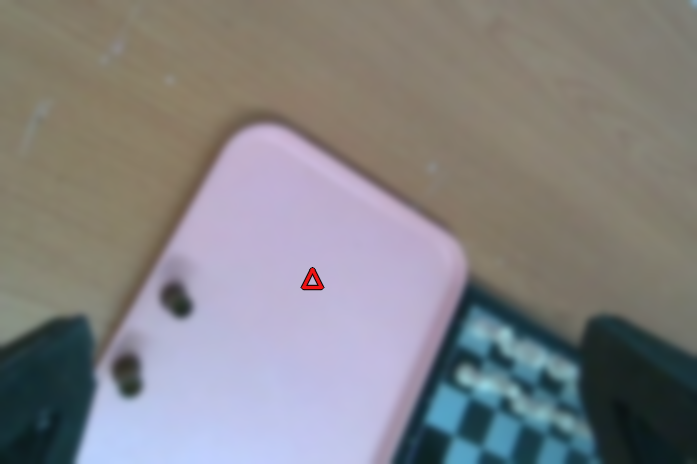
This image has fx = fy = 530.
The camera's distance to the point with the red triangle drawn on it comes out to 37 cm.
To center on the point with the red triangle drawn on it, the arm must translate left.
